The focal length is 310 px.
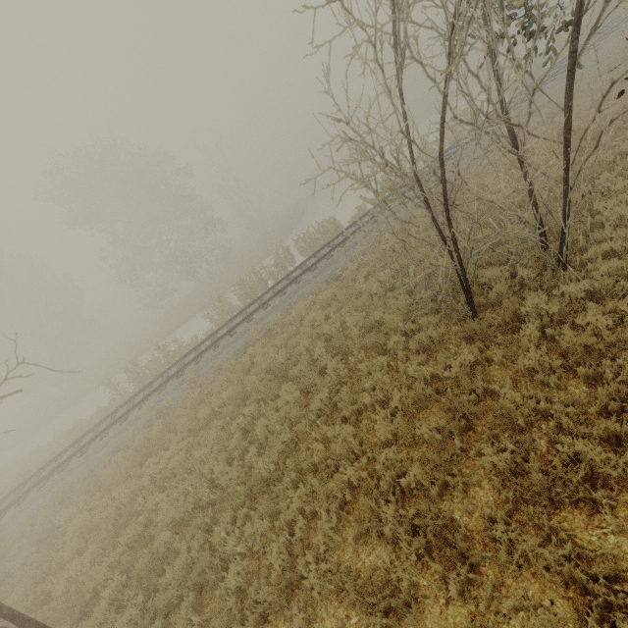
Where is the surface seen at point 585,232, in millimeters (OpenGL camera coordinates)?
(6295, 1901, -7285)

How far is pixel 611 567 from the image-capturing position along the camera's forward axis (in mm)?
3031

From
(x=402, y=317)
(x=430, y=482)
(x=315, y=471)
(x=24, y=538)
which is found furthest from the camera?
(x=24, y=538)

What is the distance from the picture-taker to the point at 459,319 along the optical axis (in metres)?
7.39

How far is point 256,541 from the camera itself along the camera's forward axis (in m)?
5.40

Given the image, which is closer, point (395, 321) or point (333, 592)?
point (333, 592)

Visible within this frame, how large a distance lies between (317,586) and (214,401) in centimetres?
752

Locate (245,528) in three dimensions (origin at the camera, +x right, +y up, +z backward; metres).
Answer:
(-1.25, -3.92, -5.73)

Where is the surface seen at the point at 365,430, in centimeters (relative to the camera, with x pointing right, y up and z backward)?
(107, -242, -654)

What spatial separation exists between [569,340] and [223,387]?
9.99 m

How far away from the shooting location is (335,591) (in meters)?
4.35

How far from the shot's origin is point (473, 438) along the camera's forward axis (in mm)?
5125

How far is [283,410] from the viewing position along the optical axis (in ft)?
27.3

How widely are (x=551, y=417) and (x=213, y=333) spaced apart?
14359 millimetres

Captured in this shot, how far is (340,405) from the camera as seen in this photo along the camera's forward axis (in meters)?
6.80

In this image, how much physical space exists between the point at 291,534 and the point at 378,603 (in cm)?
194

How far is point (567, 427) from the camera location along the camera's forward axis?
14.0 ft

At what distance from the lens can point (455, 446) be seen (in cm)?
494

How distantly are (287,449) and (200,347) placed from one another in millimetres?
10282

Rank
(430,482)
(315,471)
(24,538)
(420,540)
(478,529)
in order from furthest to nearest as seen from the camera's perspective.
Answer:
1. (24,538)
2. (315,471)
3. (430,482)
4. (478,529)
5. (420,540)

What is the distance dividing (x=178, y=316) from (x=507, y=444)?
1171 inches

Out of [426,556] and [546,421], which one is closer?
[426,556]

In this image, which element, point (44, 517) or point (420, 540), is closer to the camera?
point (420, 540)
